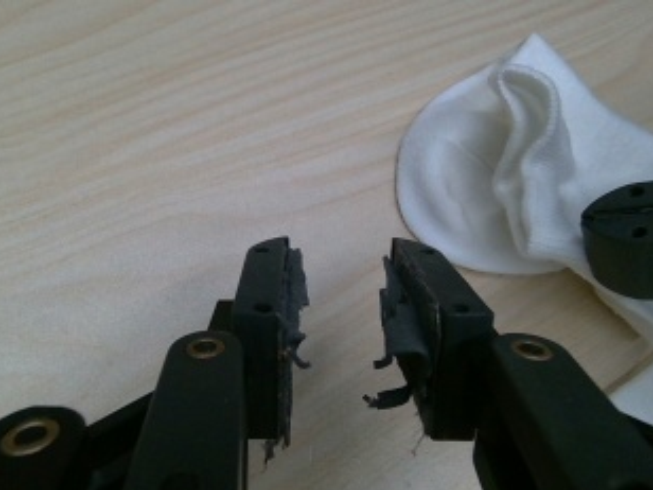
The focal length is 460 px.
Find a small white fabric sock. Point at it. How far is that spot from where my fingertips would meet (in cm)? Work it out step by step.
Where the fingertips would meet: at (340, 285), depth ≈ 11.4 cm
Small white fabric sock: at (518, 149), depth ≈ 12.3 cm
Ahead = object depth − fingertip depth = 12.3 − 11.4 = 0.9 cm
Right of the fingertips ≈ 4.9 cm
Down from the fingertips ≈ -3.6 cm
Straight-line distance = √(ahead² + right² + down²) = √(0.9² + 4.9² + (-3.6)²) = 6.1 cm
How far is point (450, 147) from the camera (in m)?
0.158
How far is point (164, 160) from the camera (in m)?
0.148
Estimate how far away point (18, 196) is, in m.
0.135
